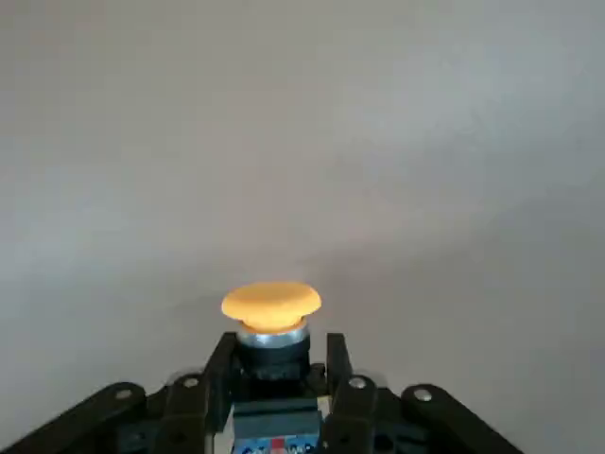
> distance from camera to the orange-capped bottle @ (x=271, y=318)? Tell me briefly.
Measured from the camera, the orange-capped bottle @ (x=271, y=318) is 0.126 metres away.
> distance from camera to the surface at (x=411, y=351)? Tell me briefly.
Measured from the camera, the surface at (x=411, y=351) is 0.219 metres away.
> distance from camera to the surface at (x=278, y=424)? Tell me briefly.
Measured from the camera, the surface at (x=278, y=424) is 0.118 metres away.
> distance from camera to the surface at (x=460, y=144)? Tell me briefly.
Measured from the camera, the surface at (x=460, y=144) is 0.210 metres away.
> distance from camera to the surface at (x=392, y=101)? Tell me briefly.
Measured from the camera, the surface at (x=392, y=101) is 0.206 metres away.
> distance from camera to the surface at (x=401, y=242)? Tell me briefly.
Measured from the camera, the surface at (x=401, y=242) is 0.213 metres away.
